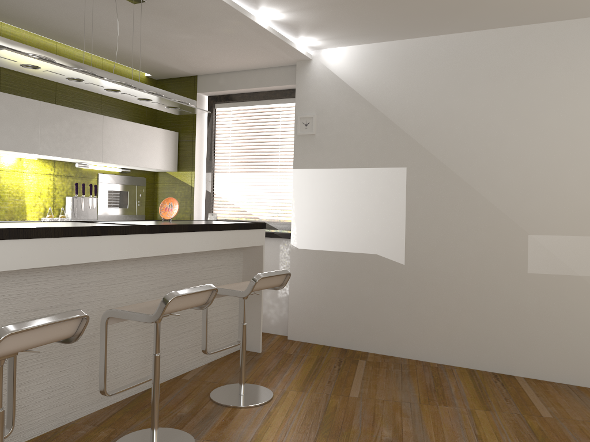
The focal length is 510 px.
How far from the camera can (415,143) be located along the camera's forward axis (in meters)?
4.37

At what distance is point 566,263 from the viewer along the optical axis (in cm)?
387

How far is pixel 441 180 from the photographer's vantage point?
4273 millimetres

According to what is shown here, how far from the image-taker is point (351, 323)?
4637 millimetres

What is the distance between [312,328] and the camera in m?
4.81

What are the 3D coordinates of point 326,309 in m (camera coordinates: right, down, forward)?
(0.30, 0.83, 4.74)

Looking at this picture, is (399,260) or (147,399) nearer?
(147,399)

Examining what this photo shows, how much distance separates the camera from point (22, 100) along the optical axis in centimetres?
395

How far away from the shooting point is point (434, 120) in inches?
169

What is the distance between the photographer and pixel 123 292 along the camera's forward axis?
10.7 ft

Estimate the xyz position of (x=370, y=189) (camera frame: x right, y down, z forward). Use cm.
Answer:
(67, -28, 455)

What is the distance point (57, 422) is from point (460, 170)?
338cm

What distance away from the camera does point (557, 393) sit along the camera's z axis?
3.66 m

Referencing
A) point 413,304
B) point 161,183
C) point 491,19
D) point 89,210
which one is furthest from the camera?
point 161,183

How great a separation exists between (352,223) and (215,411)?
2129mm

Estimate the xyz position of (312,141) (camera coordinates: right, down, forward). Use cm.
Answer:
(16, -74, 479)

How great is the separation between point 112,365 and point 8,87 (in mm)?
2545

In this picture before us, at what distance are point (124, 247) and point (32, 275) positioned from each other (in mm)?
502

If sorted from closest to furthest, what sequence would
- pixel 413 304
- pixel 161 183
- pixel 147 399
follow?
pixel 147 399
pixel 413 304
pixel 161 183

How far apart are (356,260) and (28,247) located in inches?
112

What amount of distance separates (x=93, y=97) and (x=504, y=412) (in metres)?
4.44

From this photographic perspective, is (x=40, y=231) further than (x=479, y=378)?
No

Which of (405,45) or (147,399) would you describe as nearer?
(147,399)
